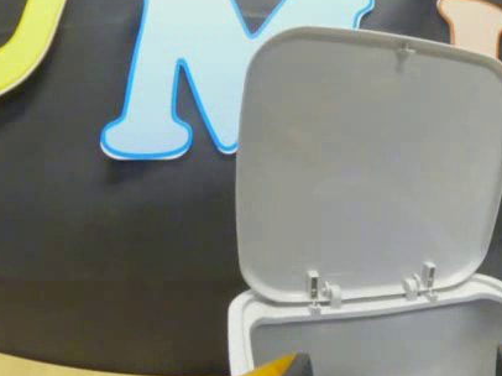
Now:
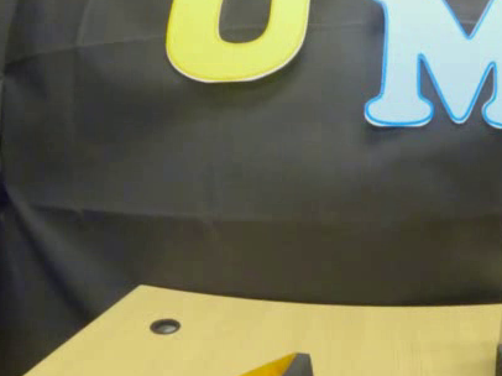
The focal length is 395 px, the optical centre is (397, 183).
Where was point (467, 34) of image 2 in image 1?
[252, 30]
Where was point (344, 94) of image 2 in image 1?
[92, 115]
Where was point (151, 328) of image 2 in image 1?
out of view
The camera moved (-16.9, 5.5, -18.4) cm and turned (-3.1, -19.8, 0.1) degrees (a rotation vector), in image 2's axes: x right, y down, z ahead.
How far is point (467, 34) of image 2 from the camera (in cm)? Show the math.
Match in image 1: (252, 30)
Lens distortion: too large to triangulate
Estimated depth ≈ 71.0 cm
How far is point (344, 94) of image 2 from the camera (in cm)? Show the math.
Match in image 1: (92, 115)
Lens distortion: too large to triangulate
Estimated depth ≈ 71.6 cm
